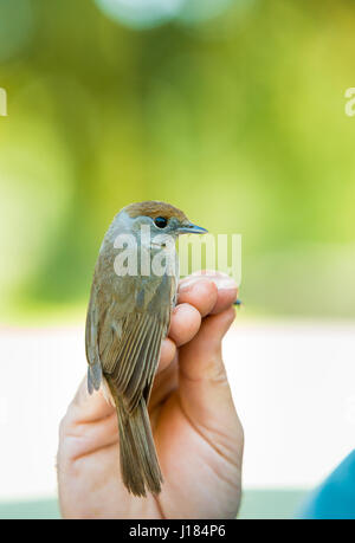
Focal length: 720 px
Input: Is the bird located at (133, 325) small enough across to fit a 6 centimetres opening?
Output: yep
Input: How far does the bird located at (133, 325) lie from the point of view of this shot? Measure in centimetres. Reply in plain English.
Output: The bird located at (133, 325) appears at a camera distance of 31.6 centimetres.
